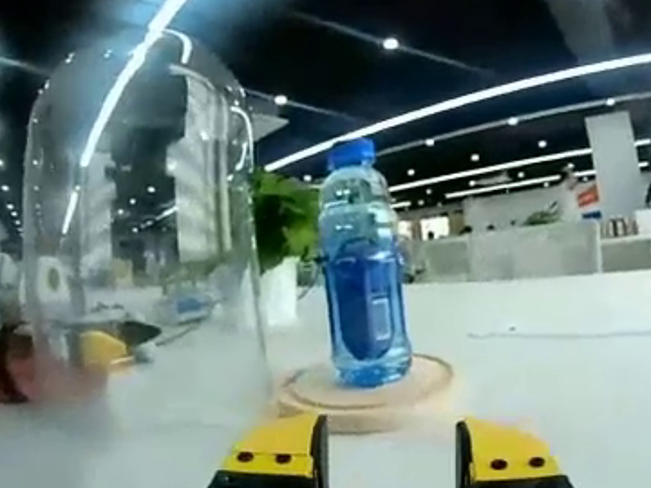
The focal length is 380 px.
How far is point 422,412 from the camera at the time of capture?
253 millimetres

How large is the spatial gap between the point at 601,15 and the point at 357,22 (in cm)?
220.9

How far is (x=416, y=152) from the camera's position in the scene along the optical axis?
5206 mm

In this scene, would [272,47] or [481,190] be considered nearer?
[272,47]

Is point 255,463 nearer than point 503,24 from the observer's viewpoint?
Yes

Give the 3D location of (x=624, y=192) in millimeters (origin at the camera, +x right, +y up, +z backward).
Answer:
(3851, 673, -3839)

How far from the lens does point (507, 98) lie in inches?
154.47

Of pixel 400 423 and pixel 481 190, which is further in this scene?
pixel 481 190

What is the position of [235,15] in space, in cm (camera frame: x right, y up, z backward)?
(-79.0, 180.2, -262.3)

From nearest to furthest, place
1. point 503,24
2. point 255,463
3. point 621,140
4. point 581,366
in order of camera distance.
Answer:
point 255,463 < point 581,366 < point 503,24 < point 621,140

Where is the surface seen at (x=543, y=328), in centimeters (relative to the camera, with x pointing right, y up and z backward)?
(28.7, -11.6, -44.3)

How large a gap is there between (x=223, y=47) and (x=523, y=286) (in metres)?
3.173

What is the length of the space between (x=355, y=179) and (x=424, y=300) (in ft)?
2.083

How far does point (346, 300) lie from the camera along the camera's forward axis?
305 millimetres

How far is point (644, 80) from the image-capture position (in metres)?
3.045

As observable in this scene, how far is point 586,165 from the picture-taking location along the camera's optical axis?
14.546 feet

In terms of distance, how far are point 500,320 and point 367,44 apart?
3.187 meters

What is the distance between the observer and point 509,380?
0.291 metres

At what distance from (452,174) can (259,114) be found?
2.882 metres

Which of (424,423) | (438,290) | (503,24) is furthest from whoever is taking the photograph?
(503,24)

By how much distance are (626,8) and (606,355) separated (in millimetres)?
3626

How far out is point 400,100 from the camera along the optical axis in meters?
4.045

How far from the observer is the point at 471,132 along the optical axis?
4770 mm
